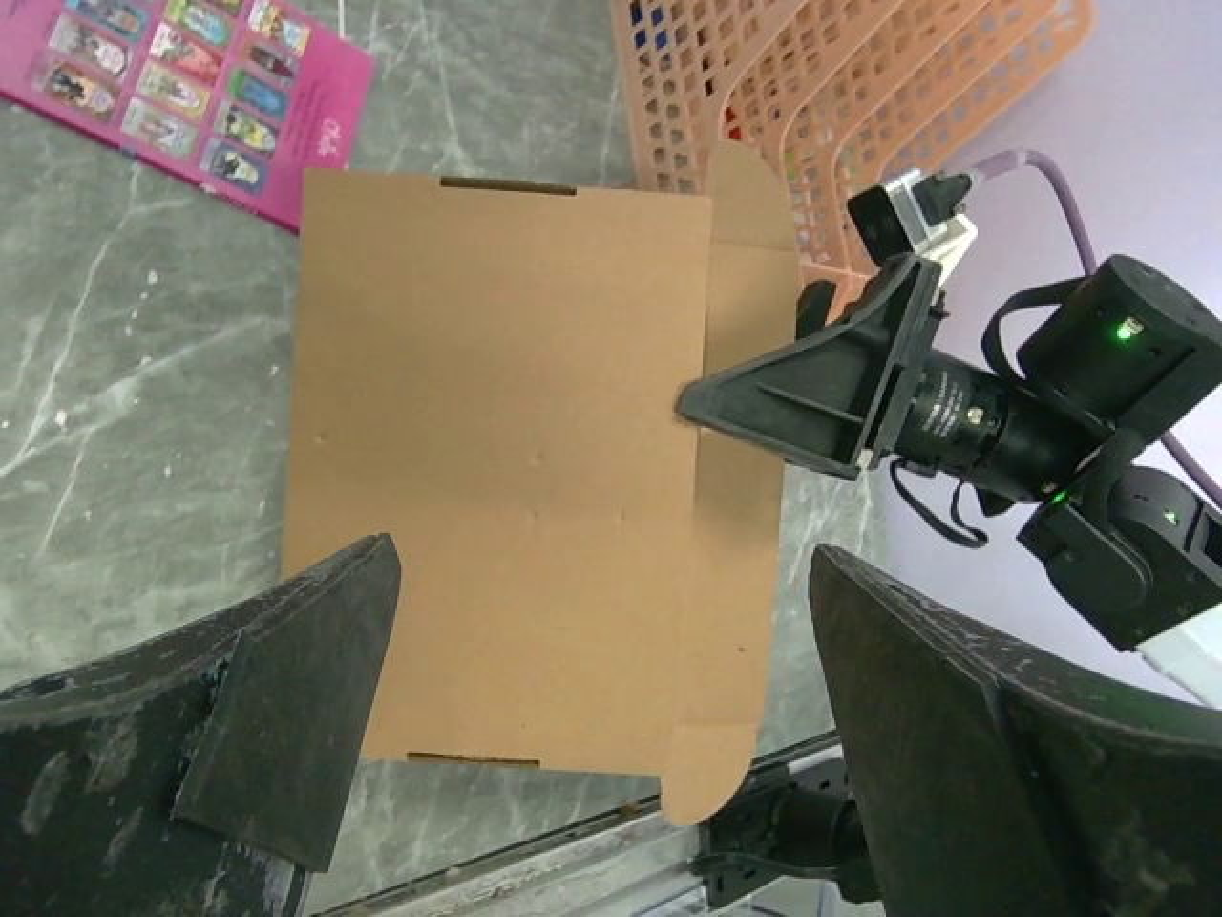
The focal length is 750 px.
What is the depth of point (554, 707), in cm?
33.1
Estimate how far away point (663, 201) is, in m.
0.325
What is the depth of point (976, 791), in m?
0.078
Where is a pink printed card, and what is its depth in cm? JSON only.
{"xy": [231, 94], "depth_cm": 40.3}
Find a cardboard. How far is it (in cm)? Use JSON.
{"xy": [503, 339], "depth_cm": 32.5}
